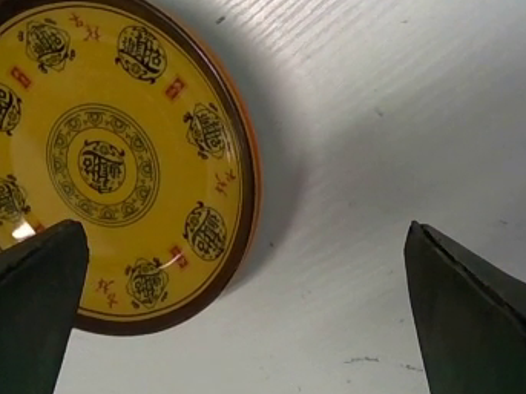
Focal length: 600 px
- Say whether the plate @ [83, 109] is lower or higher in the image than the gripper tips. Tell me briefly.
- The plate @ [83, 109] is higher in the image.
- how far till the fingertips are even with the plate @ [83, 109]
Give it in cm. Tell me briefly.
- Measured along the approach axis, the fingertips are short of the plate @ [83, 109] by 9.7 centimetres.
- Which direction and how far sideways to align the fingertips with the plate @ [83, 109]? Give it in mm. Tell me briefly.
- The arm's lateral step to align the jaws with the plate @ [83, 109] is 73 millimetres left.
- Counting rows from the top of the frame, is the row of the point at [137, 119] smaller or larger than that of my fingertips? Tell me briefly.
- The row number is smaller for the point at [137, 119].
